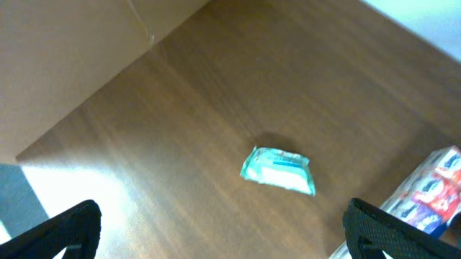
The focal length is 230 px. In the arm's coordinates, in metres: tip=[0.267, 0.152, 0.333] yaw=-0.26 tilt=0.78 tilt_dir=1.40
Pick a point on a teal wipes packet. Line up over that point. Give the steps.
Teal wipes packet: at (276, 167)
Going straight down, the gripper lands at: (246, 208)
Gap right in the picture: about 0.050 m
Gap up in the picture: about 0.064 m
Picture right, in the arm's axes = (cos(yaw), sin(yaw)) = (cos(-0.26), sin(-0.26)) = (0.966, -0.257)
Picture up, in the arm's axes = (-sin(yaw), cos(yaw)) = (0.257, 0.966)
Move = gap right * picture right + gap up * picture up = 0.050 * (0.966, -0.257) + 0.064 * (0.257, 0.966) = (0.065, 0.049) m
Goal = tip + move = (0.267, 0.152) + (0.065, 0.049) = (0.332, 0.201) m
Length of the move = sqrt(0.065^2 + 0.049^2) = 0.081 m
Lined up before the move (within 0.02 m)? 0.081 >= 0.02, so no
